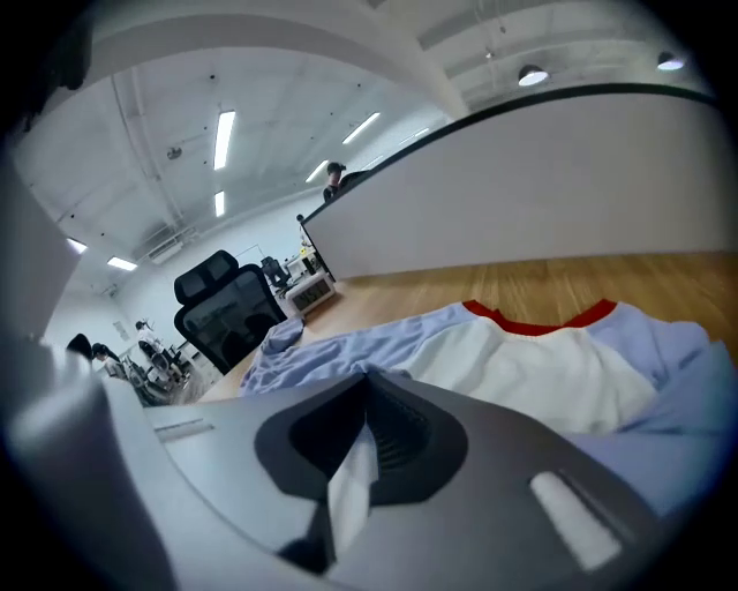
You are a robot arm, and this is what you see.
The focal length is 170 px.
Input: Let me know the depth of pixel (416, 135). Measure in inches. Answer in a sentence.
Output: The range from the camera to pixel (416, 135) is 140.3 inches.
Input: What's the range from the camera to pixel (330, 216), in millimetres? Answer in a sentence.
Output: The camera is separated from pixel (330, 216) by 472 millimetres.
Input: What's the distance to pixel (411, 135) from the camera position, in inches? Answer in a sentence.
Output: The range from the camera to pixel (411, 135) is 142.4 inches.
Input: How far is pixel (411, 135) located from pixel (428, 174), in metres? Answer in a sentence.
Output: From pixel (411, 135) to pixel (428, 174) it is 5.178 metres.
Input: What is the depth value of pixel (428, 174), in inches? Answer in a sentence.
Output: Relative to the camera, pixel (428, 174) sits at a depth of 10.4 inches.
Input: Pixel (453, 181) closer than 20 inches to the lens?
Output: Yep.
